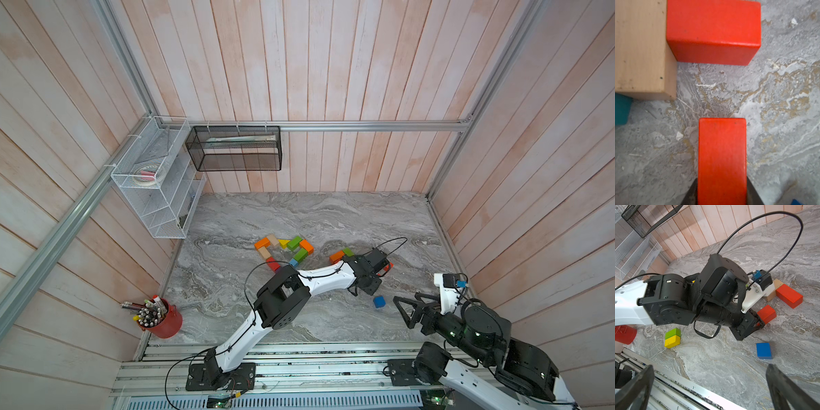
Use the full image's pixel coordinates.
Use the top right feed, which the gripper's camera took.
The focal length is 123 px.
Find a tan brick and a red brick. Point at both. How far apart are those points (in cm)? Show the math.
Tan brick: pixel (639, 49), depth ≈ 7.1 cm
Red brick: pixel (722, 149), depth ≈ 7.6 cm
Gap across the image ≈ 7.3 cm
Depth gap = 7.6 - 7.1 = 0.5 cm
Total distance = sqrt(gap across the image^2 + depth gap^2) = sqrt(7.3^2 + 0.5^2) = 7.3 cm
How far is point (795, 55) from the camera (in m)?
0.11
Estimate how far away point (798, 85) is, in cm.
11.1
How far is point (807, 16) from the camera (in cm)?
11.6
